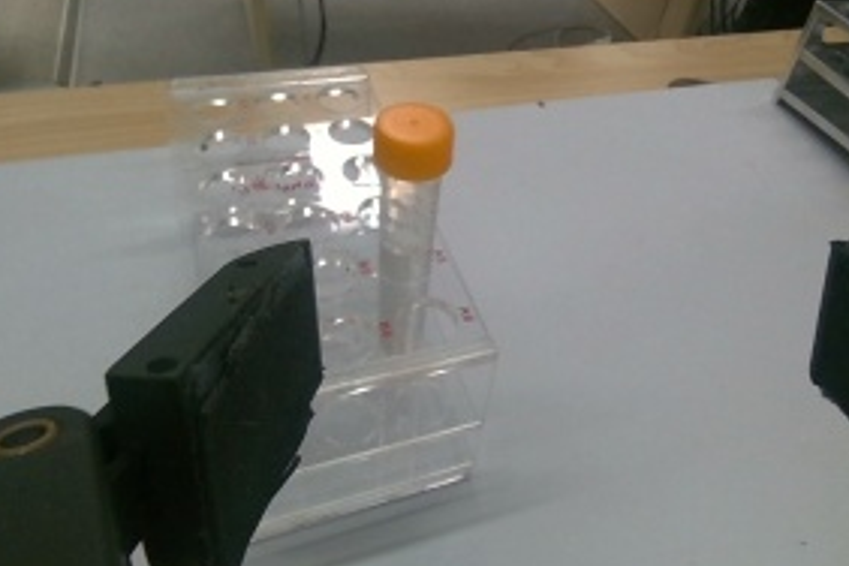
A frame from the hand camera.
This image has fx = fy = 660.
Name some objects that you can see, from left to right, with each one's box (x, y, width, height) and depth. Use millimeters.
- clear acrylic rack: [172, 69, 325, 470], 233 mm
- tube with orange cap: [373, 102, 82, 250], 162 mm

